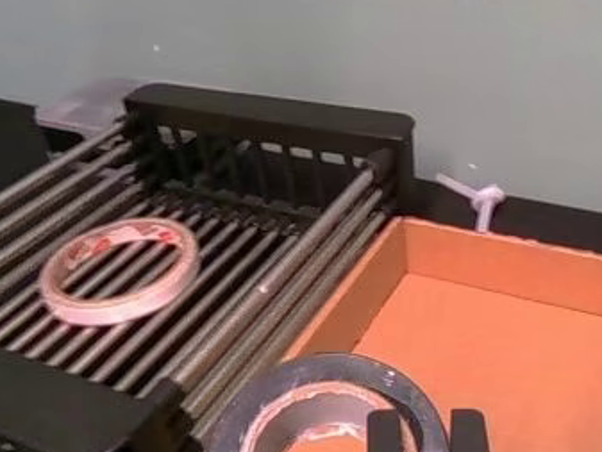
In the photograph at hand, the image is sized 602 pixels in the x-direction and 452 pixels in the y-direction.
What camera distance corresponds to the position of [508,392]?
1.111 ft

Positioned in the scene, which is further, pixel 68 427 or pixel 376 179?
pixel 376 179

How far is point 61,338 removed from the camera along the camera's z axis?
41.8 centimetres

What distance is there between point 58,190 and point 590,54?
0.34 meters

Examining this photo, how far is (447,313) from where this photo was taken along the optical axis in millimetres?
393

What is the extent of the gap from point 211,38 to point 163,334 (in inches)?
10.84

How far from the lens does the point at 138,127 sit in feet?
1.65

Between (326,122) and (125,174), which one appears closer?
(326,122)

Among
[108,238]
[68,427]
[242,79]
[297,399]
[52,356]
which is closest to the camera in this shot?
[297,399]

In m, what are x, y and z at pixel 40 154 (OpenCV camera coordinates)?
(-0.230, -0.064, 0.663)

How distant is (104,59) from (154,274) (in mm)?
303

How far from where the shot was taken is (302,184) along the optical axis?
0.50m

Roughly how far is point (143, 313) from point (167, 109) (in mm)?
147

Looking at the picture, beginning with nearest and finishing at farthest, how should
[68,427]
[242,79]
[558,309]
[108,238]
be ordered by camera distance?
[68,427]
[558,309]
[108,238]
[242,79]

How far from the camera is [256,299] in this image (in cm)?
31.1

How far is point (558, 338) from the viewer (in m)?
0.36

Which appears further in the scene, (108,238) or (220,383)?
(108,238)

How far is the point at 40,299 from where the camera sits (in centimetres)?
45.3

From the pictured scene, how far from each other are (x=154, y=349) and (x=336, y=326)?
0.10 metres

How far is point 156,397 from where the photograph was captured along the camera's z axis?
0.26m

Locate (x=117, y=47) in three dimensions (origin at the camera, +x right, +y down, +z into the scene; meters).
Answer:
(-0.162, -0.160, 0.655)

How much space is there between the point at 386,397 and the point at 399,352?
19.3 cm

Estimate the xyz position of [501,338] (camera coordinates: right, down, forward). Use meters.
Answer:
(0.108, 0.061, 0.369)
